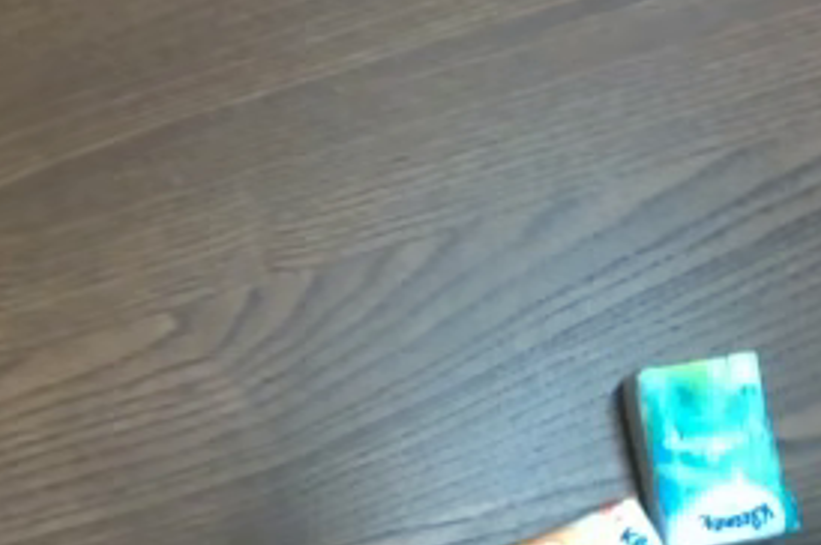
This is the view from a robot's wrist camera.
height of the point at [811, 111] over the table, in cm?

0.0 cm

